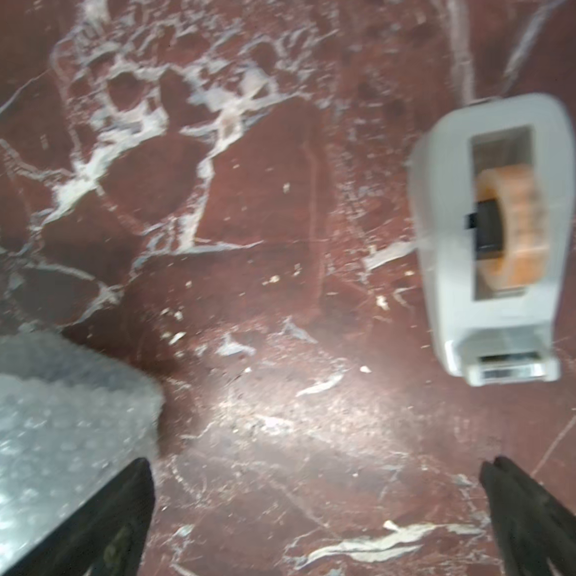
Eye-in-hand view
**Given the gripper's current pointing direction, how far ahead of the fingertips is the bubble wrap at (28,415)? Measure in inches.**
2 inches

**Based on this wrist cam shot, is the bubble wrap left of where the TCP is now? Return a boolean.**
true

